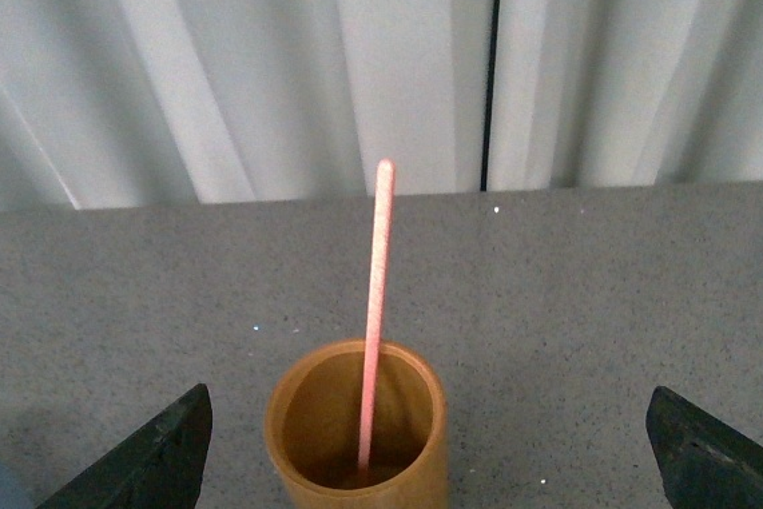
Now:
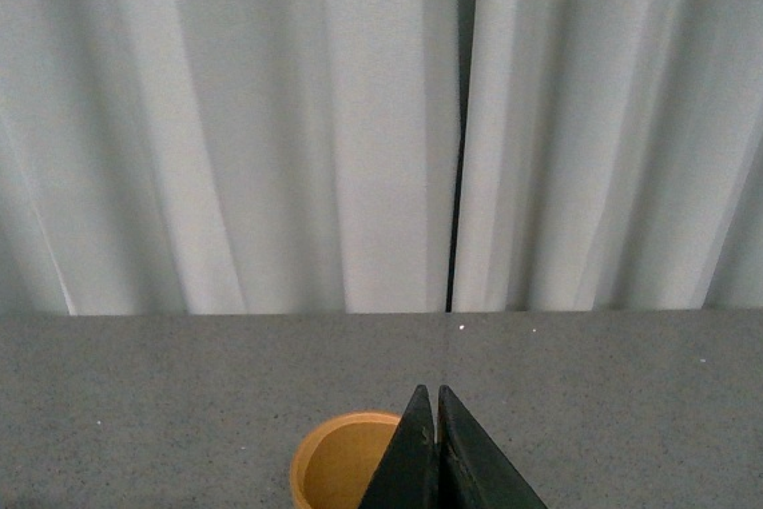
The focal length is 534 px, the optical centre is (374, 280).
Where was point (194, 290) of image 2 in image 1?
[198, 176]
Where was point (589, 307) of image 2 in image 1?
[652, 181]
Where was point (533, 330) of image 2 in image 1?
[581, 211]
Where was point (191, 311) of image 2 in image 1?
[200, 201]
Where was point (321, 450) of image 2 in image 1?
[307, 386]
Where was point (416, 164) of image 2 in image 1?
[438, 11]
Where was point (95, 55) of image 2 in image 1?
out of view
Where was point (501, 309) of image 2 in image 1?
[545, 186]
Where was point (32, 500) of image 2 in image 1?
[41, 411]
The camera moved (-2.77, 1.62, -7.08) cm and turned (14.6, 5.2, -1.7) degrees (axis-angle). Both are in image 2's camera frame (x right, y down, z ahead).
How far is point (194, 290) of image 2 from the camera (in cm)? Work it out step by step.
Match in image 1: (198, 176)
Lens distortion: small
Without the rotation = (198, 176) rotated by (-14.6, -5.2, 1.7) degrees = (147, 306)
Shift in x = 147 - 194 = -47 px
Pixels from centre = 147 - 374 = -227 px
Depth = (focal length * move right - pixels from centre * move ahead) / shift = (534 * (-2.77) - (-227) * (-7.08)) / (-47) = (-1479.18 - 1607.16) / (-47) = -3086.34 / (-47) = 65.7 cm
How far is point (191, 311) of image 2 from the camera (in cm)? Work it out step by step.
Match in image 1: (200, 201)
Lens distortion: small
Without the rotation = (200, 201) rotated by (-14.6, -5.2, 1.7) degrees = (146, 332)
Shift in x = 146 - 191 = -45 px
Pixels from centre = 146 - 374 = -228 px
Depth = (focal length * move right - pixels from centre * move ahead) / shift = (534 * (-2.77) - (-228) * (-7.08)) / (-45) = (-1479.18 - 1614.24) / (-45) = -3093.42 / (-45) = 68.7 cm
